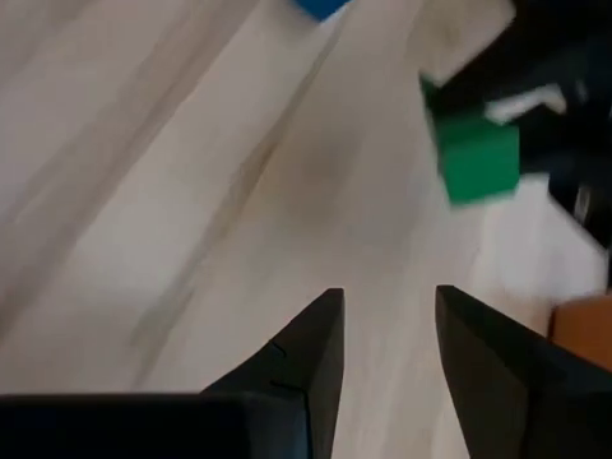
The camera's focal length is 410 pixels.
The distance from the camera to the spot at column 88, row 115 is 0.16 m.
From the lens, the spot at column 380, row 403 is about 0.24 m away.
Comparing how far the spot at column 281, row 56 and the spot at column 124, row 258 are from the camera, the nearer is the spot at column 124, row 258.
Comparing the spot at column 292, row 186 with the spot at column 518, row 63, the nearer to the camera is the spot at column 518, row 63.
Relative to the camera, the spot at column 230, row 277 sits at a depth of 0.19 m.
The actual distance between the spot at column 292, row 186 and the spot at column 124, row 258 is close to 0.09 m.
